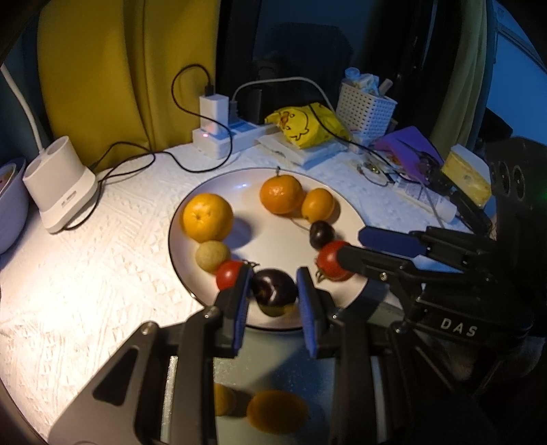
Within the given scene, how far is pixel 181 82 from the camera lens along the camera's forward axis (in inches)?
8.96

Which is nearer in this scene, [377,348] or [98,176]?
[377,348]

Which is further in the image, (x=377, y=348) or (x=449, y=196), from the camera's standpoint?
(x=449, y=196)

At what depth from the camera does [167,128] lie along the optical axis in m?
0.28

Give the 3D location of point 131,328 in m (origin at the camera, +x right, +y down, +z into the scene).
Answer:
(-0.109, 0.083, 0.120)

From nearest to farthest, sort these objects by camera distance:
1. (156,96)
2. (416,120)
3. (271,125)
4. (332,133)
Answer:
1. (156,96)
2. (332,133)
3. (271,125)
4. (416,120)

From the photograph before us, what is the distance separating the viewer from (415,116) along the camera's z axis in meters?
0.69

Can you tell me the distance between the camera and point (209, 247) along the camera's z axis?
15.1 centimetres

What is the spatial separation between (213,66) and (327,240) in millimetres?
278

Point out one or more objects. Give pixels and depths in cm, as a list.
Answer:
- dark cherry (274, 287): 10.7 cm
- red tomato (228, 274): 13.6 cm
- stemmed cherry (321, 234): 17.7 cm
- small tan fruit (213, 256): 14.9 cm
- white plate (274, 240): 19.4 cm

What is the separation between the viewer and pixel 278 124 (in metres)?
0.32

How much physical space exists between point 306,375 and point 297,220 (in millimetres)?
147

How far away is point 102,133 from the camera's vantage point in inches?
8.24

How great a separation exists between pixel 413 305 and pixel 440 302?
0.01 meters

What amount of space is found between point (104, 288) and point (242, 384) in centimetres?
14.1

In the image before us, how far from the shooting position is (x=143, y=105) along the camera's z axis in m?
0.23

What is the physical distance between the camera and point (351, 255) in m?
0.13

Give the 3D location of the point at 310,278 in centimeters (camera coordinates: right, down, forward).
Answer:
(2.0, 3.0, 10.6)
